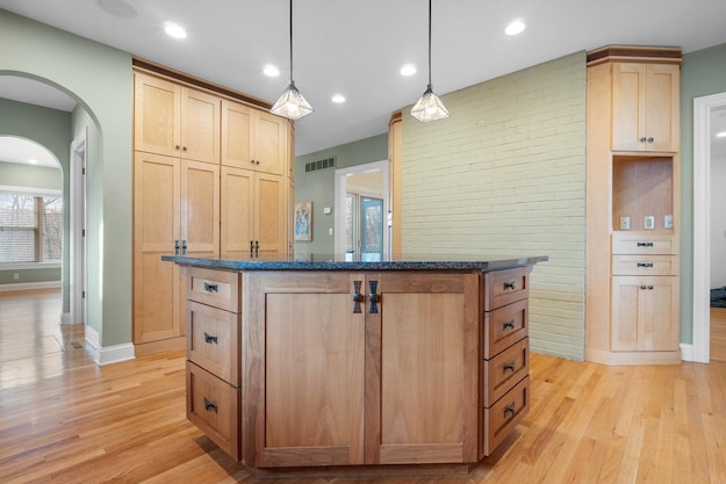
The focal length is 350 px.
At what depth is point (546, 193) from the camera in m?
3.17

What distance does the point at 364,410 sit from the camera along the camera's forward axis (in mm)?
1411

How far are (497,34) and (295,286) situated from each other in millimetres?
2606

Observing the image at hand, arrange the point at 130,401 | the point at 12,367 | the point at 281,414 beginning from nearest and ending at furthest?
the point at 281,414 → the point at 130,401 → the point at 12,367

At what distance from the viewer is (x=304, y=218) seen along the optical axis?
259 inches

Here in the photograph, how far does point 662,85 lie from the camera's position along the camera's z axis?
9.58 feet

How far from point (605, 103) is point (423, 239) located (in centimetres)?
207

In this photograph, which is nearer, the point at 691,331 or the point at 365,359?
the point at 365,359

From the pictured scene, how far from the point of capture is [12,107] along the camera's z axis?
3.94 metres

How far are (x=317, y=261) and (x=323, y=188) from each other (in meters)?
5.10

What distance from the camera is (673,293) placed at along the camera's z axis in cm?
292

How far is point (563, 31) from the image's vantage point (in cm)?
270

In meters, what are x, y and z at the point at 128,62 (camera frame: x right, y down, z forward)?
(-2.03, -1.55, 3.02)

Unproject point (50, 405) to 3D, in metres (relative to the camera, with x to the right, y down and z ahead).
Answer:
(-1.93, 1.01, 2.14)

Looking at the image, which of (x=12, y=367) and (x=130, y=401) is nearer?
(x=130, y=401)

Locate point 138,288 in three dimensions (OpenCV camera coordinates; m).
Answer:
(-1.99, 0.41, 3.09)

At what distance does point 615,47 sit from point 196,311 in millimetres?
3665

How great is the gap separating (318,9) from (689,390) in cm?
369

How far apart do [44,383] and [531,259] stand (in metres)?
3.32

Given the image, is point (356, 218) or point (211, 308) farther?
point (356, 218)

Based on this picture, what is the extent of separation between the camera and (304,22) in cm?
265

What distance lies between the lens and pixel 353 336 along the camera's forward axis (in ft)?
4.61

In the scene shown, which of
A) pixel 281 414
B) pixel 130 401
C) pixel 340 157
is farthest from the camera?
pixel 340 157
